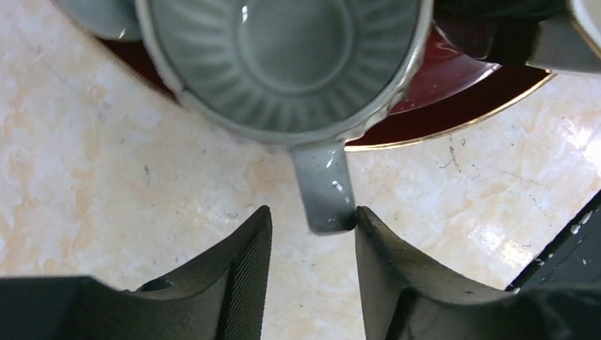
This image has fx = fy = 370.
farthest of point (5, 35) and point (19, 214): Point (19, 214)
farthest of point (564, 206) and point (509, 56): Point (564, 206)
farthest of point (541, 22) and point (76, 185): Point (76, 185)
point (405, 238) distance from viewpoint: 224 mm
distance between point (405, 238) and point (5, 35): 238 mm
